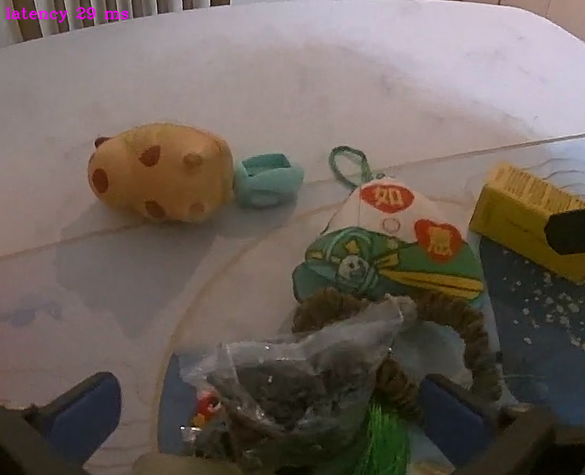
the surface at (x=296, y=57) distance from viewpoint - 39.6cm.
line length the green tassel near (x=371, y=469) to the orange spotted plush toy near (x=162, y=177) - 15.2cm.
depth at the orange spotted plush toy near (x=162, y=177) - 22.4cm.
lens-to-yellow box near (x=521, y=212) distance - 23.6cm.
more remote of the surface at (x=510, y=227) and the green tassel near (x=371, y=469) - The surface at (x=510, y=227).
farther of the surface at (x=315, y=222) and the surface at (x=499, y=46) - The surface at (x=499, y=46).
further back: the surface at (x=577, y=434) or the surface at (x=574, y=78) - The surface at (x=574, y=78).
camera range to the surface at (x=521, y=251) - 24.8cm.
